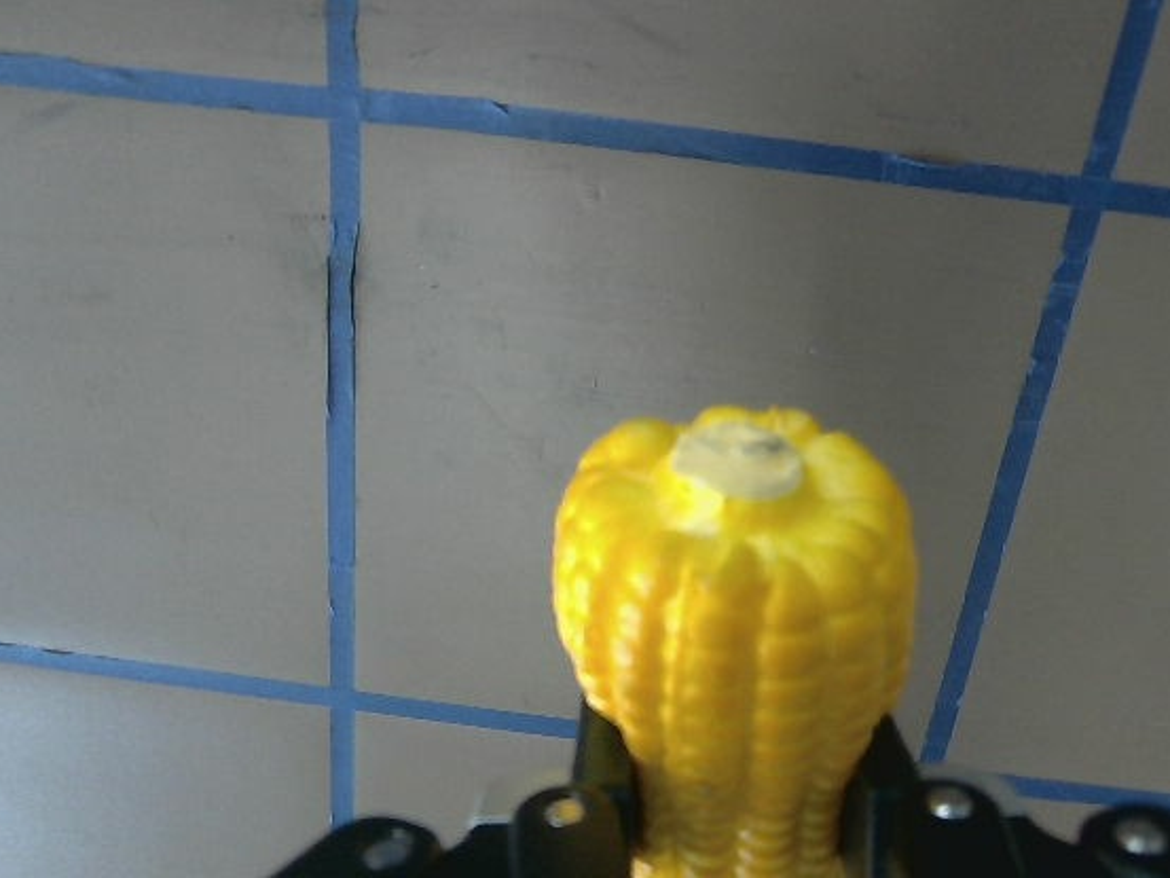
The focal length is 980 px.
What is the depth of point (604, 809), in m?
0.11
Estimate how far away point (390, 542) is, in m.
0.37
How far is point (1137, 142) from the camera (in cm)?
30.4
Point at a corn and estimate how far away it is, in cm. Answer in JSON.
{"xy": [735, 559], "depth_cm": 11.1}
